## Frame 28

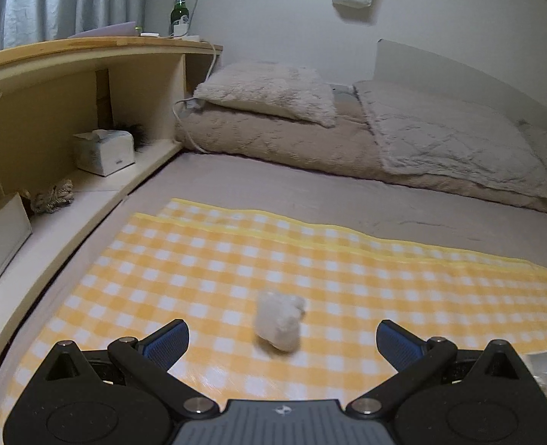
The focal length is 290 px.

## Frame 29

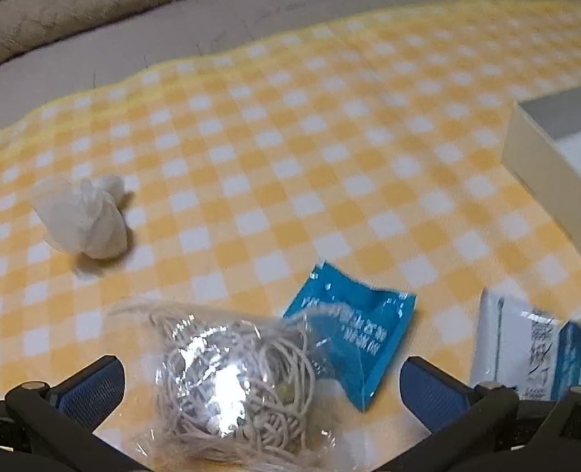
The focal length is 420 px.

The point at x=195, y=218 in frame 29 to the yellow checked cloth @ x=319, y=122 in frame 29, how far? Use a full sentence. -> A string stretched from the point at x=195, y=218 in frame 29 to the yellow checked cloth @ x=319, y=122 in frame 29 would measure 13.2 centimeters.
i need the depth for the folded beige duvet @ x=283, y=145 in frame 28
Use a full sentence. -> The folded beige duvet @ x=283, y=145 in frame 28 lies at roughly 69.3 centimeters from the camera.
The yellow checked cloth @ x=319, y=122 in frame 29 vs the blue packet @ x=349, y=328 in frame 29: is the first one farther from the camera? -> yes
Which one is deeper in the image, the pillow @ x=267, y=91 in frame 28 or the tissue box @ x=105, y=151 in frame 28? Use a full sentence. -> As for the tissue box @ x=105, y=151 in frame 28 and the pillow @ x=267, y=91 in frame 28, the farther away is the pillow.
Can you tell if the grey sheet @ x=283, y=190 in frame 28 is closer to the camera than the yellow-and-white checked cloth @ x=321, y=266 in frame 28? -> no
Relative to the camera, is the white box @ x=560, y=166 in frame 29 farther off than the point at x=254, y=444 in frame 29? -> yes
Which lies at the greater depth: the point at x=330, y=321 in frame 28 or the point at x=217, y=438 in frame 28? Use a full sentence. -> Looking at the point at x=330, y=321 in frame 28 and the point at x=217, y=438 in frame 28, the one further back is the point at x=330, y=321 in frame 28.
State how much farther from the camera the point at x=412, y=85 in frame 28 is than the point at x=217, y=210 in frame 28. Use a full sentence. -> Measured from the camera, the point at x=412, y=85 in frame 28 sits behind the point at x=217, y=210 in frame 28 by 41.8 centimeters.
